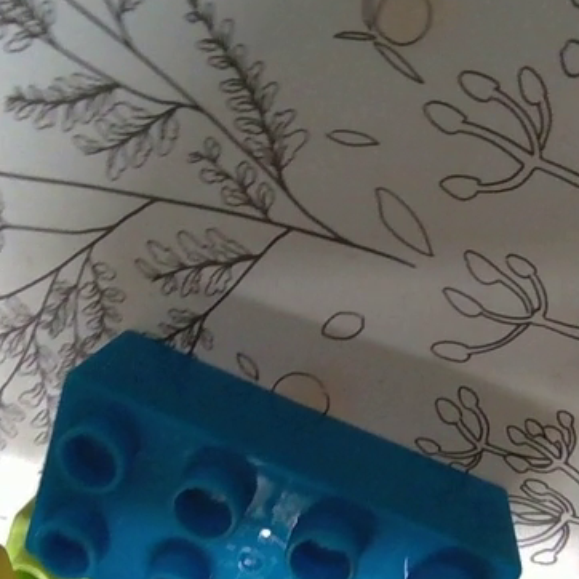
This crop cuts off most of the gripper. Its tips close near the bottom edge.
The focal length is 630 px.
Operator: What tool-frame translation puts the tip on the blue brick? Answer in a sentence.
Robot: The move that takes the tool tip to the blue brick, in its own frame, is 5 millimetres to the left, 13 millimetres up and 6 millimetres back.
